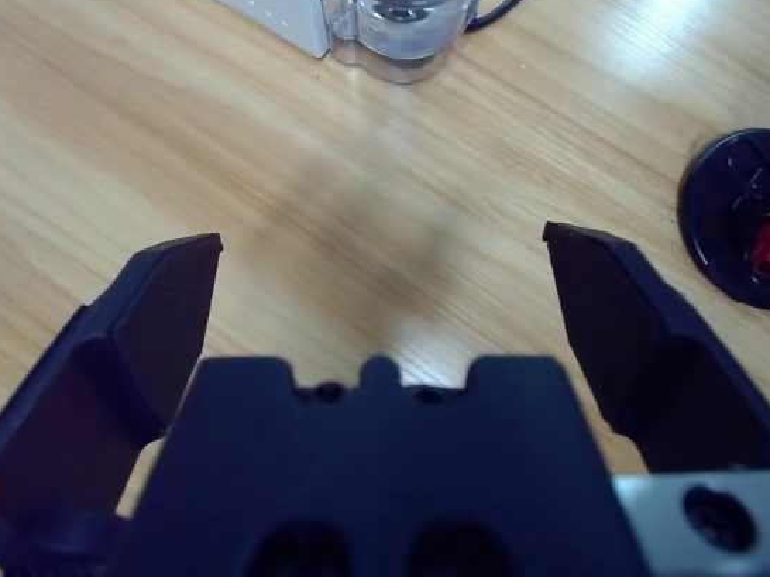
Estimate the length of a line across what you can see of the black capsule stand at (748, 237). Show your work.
Actual size ~ 10.5 cm
Opposite edges: (748, 130), (748, 304)
Apparent size = 304 - 130 = 174 px
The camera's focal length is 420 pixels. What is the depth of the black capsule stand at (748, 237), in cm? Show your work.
Depth = focal length * actual size / apparent size = 420 * 10.5 / 174 = 25.3 cm
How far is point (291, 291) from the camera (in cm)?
24.4
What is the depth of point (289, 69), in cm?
26.3
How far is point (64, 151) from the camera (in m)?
0.254
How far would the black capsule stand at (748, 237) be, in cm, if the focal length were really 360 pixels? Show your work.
Depth = focal length * actual size / apparent size = 360 * 10.5 / 174 = 21.7 cm
